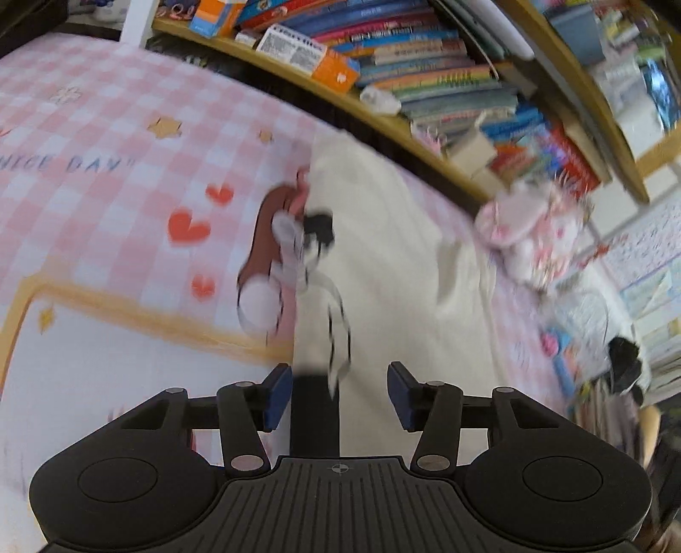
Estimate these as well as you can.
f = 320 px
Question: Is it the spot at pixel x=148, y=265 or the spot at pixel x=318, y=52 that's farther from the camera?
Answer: Probably the spot at pixel x=318, y=52.

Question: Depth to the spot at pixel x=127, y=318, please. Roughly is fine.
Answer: The depth is 0.15 metres.

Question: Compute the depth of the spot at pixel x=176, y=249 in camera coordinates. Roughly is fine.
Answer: Its depth is about 0.19 metres.

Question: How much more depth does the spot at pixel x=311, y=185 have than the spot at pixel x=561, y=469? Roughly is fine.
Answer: My estimate is 0.22 metres.

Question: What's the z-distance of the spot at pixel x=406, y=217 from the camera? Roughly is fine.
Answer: Roughly 0.30 metres.

